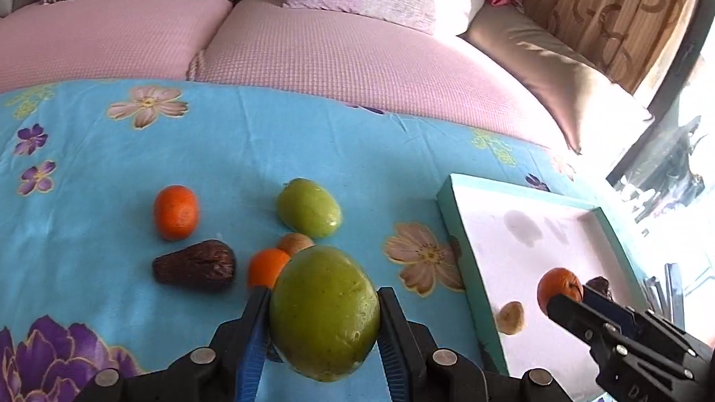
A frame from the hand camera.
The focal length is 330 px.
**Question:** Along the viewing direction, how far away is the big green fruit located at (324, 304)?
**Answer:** about 9.8 centimeters

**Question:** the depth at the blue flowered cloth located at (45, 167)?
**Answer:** about 21.9 centimeters

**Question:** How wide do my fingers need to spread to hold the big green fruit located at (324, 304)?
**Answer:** about 3.8 centimeters

